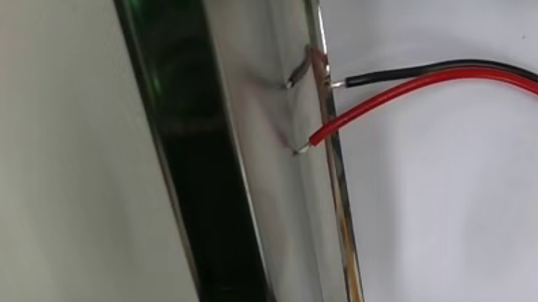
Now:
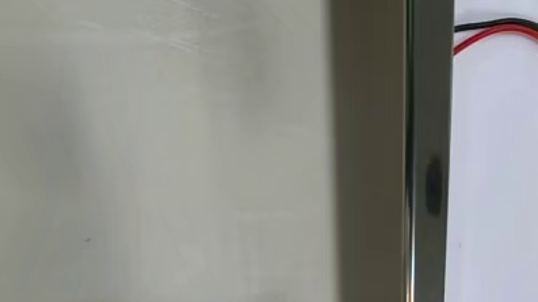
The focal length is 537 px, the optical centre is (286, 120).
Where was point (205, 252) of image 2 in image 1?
out of view
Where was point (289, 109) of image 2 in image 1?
out of view
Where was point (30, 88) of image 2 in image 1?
out of view
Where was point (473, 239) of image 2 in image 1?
out of view
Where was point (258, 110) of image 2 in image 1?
out of view
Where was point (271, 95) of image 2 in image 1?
out of view
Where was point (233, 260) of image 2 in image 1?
out of view
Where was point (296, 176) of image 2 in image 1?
out of view
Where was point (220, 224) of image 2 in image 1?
out of view
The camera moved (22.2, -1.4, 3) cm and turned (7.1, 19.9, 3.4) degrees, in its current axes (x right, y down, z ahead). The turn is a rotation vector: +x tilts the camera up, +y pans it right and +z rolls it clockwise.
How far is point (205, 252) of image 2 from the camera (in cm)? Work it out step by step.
In image 1: out of view, so can't triangulate
Estimated depth ≈ 15.0 cm
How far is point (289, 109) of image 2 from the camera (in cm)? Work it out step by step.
In image 1: out of view, so can't triangulate
Estimated depth ≈ 14.7 cm
